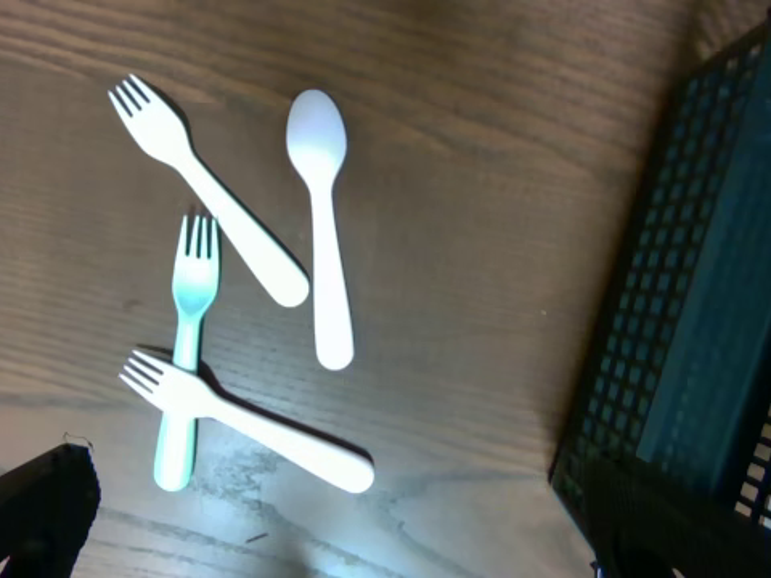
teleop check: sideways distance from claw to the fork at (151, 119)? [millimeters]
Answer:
left 100
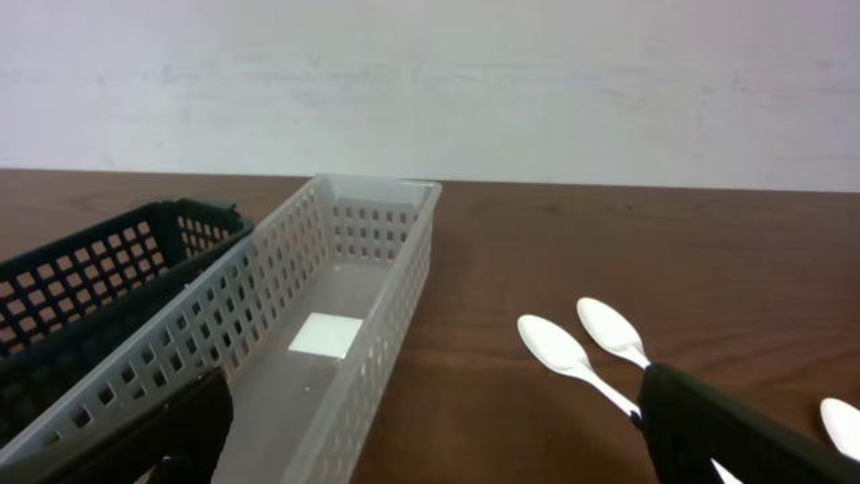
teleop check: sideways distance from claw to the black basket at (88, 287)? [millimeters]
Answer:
left 271
